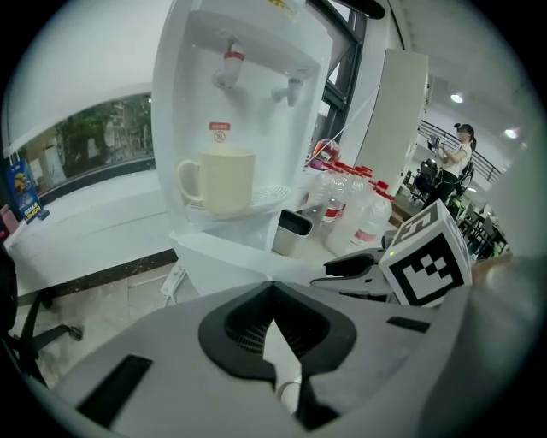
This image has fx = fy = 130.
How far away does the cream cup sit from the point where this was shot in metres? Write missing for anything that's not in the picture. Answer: 0.157
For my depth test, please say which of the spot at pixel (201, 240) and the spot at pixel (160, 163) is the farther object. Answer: spot at pixel (201, 240)
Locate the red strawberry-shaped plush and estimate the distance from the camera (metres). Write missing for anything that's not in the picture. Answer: missing
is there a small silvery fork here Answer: No.
